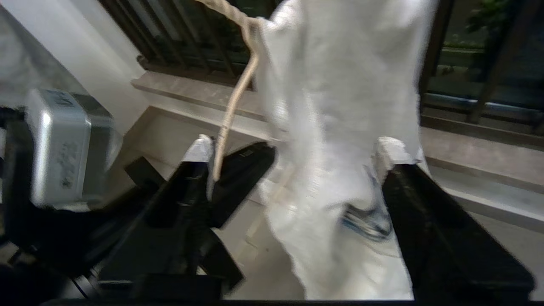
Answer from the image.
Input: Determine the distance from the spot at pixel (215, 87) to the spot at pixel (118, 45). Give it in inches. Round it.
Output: 20 inches
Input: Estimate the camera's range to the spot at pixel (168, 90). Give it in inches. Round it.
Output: 49 inches
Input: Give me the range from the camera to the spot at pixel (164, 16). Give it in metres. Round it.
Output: 1.00 metres
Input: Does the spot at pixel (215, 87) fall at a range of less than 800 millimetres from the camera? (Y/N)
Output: N
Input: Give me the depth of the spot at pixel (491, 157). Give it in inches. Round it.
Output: 27 inches
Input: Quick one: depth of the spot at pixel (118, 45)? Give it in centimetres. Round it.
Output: 123 centimetres
